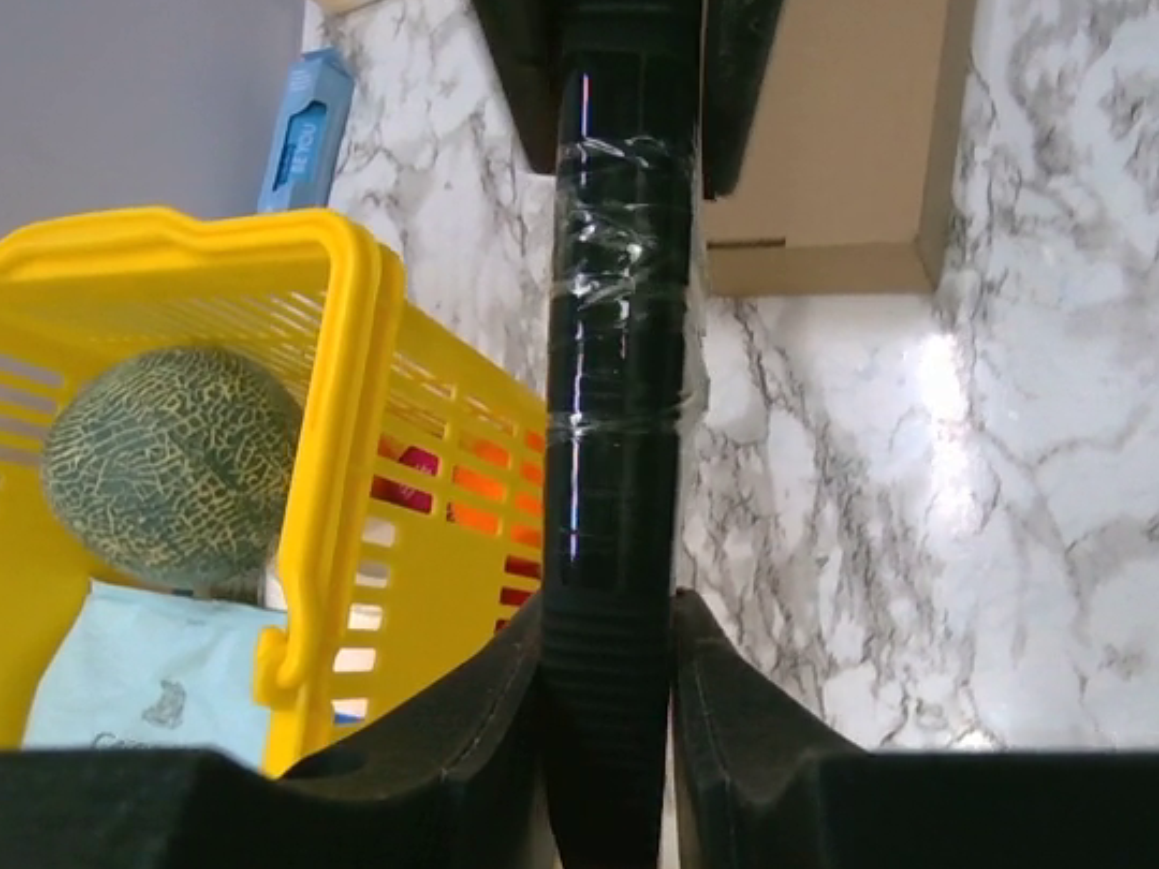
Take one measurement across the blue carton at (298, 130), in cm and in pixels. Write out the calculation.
True size ~ 5.0 cm
Opposite edges: (275, 125), (340, 140)
Size in the image = sqrt((340 - 275)**2 + (140 - 125)**2) = 67 px
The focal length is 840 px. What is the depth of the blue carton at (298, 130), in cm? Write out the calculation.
Distance = focal length * true size / size in the image = 840 * 5.0 / 67 = 62.7 cm
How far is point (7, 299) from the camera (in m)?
0.400
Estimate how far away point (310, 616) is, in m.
0.256
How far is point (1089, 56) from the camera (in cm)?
40.8
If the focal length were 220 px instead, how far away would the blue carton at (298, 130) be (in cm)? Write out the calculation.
Distance = focal length * true size / size in the image = 220 * 5.0 / 67 = 16.4 cm
